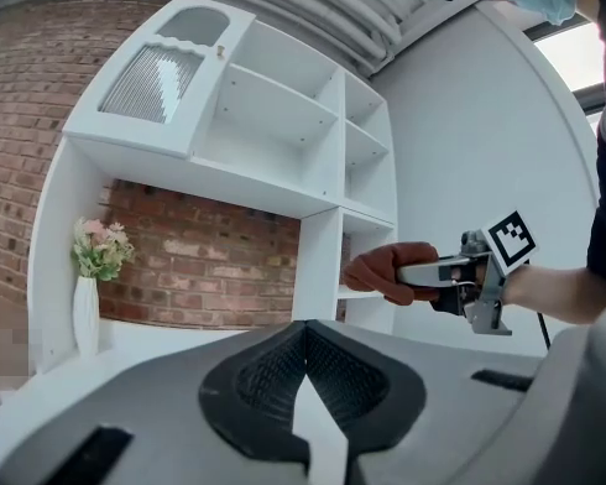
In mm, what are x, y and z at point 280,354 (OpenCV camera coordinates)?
(-11, 54, 82)

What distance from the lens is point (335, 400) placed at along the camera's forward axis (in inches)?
3.19

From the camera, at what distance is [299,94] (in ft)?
1.564

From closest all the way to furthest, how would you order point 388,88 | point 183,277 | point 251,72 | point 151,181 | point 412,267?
point 412,267 → point 251,72 → point 151,181 → point 183,277 → point 388,88

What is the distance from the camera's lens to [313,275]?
59.5cm

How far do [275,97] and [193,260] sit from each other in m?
0.605

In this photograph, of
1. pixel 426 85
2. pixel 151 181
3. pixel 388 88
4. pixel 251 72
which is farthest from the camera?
pixel 388 88

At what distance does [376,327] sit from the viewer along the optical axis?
663 mm

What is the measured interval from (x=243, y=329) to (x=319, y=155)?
71.1cm

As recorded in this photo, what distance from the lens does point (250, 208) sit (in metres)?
0.701

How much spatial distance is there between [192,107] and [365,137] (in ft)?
1.975

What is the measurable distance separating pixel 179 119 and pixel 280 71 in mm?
609

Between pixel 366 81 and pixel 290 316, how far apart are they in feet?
6.020

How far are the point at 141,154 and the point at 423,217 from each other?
117.0 cm

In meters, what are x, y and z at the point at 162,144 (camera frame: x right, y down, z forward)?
(-0.275, -0.188, 0.283)

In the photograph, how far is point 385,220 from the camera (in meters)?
0.629

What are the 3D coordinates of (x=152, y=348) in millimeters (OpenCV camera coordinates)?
(-455, 332, 442)

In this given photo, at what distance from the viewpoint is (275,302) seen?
736 millimetres

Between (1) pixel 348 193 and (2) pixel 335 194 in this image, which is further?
(1) pixel 348 193

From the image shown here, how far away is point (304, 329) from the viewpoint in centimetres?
10.3

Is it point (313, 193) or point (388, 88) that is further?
point (388, 88)

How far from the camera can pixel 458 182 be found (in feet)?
2.479

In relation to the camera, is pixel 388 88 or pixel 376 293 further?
pixel 388 88
